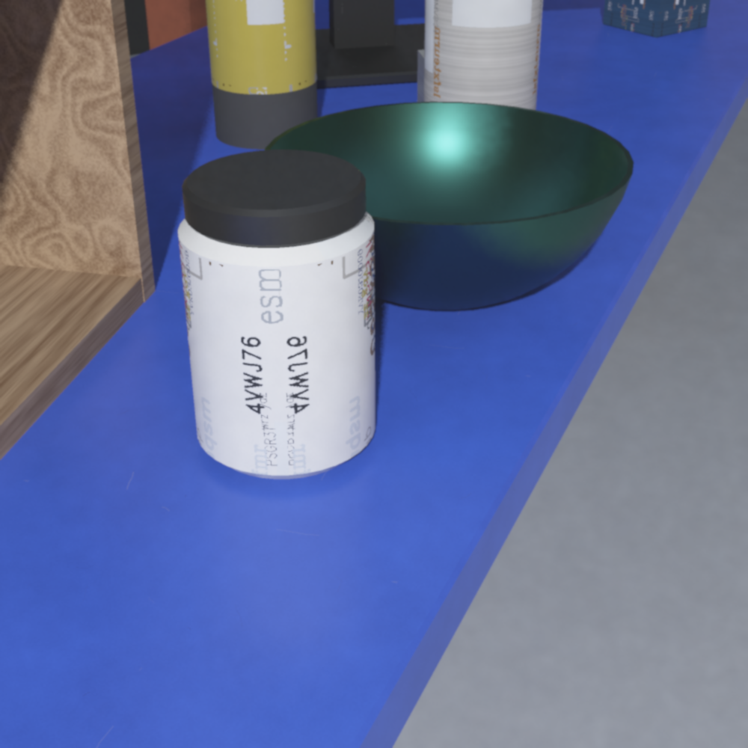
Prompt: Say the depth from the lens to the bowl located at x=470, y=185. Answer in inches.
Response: Around 27.5 inches

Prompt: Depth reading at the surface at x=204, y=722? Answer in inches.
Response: Around 14.3 inches

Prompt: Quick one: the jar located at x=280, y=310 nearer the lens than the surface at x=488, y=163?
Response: Yes

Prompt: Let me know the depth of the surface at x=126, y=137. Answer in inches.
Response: Around 22.8 inches

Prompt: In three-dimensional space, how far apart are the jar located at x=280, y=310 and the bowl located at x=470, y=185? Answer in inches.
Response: Around 11.6 inches

